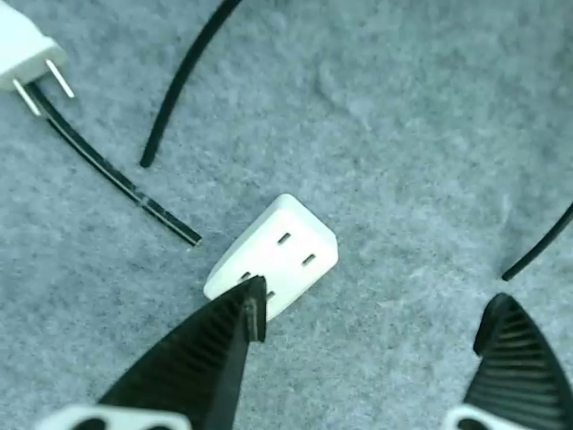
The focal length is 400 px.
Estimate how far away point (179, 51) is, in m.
0.140
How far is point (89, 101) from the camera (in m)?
0.146
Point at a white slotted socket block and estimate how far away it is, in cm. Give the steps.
Pixel: (277, 251)
Edges: (240, 236), (300, 294)
Span in the image = √((300 − 240)² + (294 − 236)²) = 83 px
Real span ≈ 3.2 cm
Depth = focal length × real span / span in the image = 400 × 3.2 / 83 = 15.4 cm
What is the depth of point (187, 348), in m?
0.091
